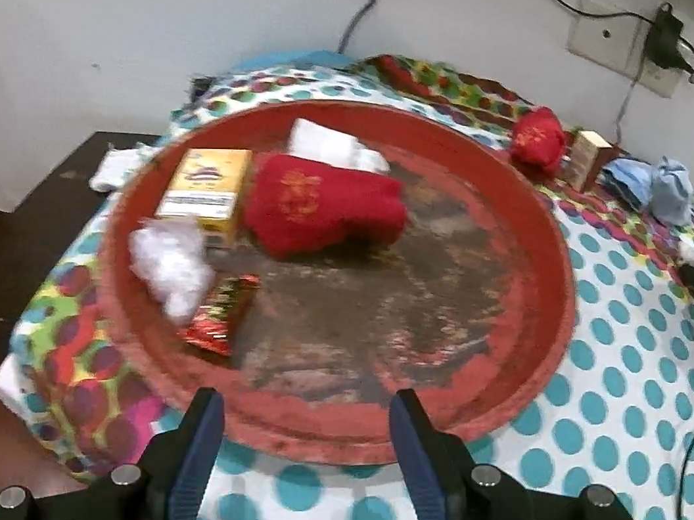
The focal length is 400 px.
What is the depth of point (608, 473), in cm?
17.8
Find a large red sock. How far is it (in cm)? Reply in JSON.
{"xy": [326, 209], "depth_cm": 24.5}
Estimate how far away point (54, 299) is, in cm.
25.4
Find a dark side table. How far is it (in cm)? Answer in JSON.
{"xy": [48, 223], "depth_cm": 52.0}
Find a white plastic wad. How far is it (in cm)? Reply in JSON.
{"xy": [171, 266], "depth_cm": 22.5}
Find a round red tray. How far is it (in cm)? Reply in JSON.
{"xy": [536, 255], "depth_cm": 27.3}
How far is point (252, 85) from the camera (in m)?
0.418
